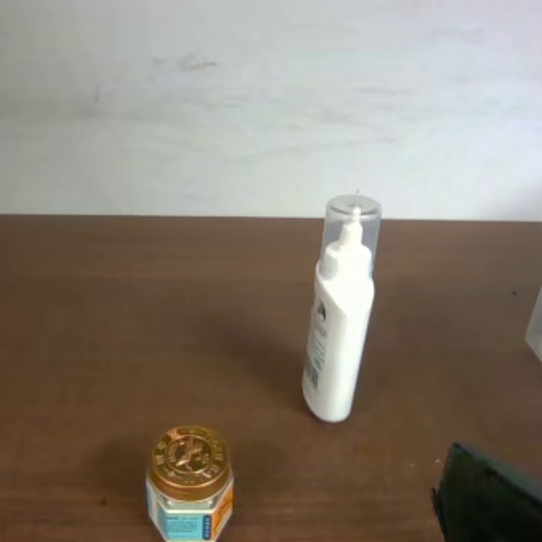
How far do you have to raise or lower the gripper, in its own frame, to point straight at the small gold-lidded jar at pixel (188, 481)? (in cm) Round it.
The up/down move of the end effector in its own frame that lines it up with the small gold-lidded jar at pixel (188, 481) is 12 cm down.
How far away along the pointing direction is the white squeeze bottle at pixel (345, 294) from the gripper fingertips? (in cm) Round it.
Moving straight along its axis, the tool tip reaches the level of the white squeeze bottle at pixel (345, 294) after 19 cm.
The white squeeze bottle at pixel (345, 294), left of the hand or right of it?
To grasp the white squeeze bottle at pixel (345, 294), the jaws have to slide right.
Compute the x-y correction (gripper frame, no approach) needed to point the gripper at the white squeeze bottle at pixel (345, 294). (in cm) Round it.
To center the white squeeze bottle at pixel (345, 294) on the tool axis, the gripper moves 9 cm right and 6 cm down.
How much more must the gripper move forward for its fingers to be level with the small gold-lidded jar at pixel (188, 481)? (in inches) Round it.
Along where the gripper points, the separation between its tips and the small gold-lidded jar at pixel (188, 481) is 4 in.
